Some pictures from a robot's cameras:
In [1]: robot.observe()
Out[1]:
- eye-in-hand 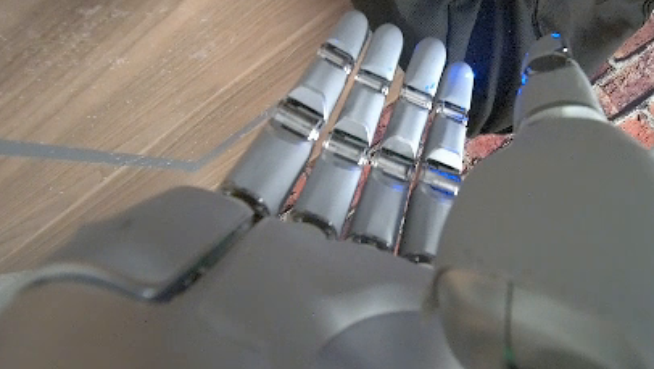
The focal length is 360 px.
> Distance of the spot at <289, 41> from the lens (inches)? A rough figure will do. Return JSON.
{"estimate_in": 14}
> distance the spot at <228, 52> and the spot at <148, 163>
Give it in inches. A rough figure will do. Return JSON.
{"estimate_in": 7}
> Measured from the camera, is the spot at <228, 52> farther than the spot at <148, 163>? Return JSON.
{"estimate": false}
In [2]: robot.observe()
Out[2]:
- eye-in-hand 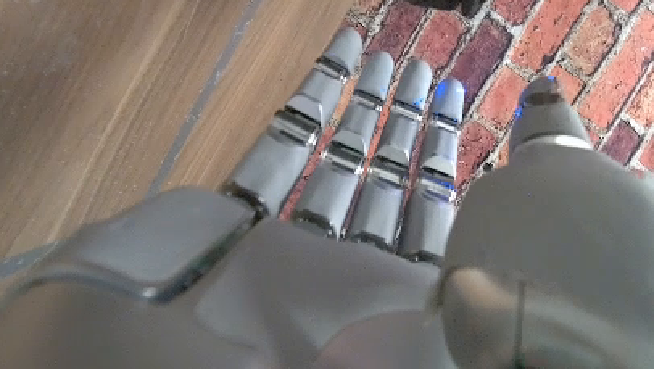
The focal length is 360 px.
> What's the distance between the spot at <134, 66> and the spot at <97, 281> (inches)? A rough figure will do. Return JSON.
{"estimate_in": 10}
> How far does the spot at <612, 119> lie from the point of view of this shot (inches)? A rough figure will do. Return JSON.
{"estimate_in": 20}
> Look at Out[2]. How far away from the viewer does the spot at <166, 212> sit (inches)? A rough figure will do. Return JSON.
{"estimate_in": 3}
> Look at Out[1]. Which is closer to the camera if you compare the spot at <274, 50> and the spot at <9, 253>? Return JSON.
{"estimate": "spot at <274, 50>"}
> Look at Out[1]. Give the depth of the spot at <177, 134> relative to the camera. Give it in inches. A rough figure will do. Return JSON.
{"estimate_in": 17}
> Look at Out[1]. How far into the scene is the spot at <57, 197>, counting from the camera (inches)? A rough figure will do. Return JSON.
{"estimate_in": 17}
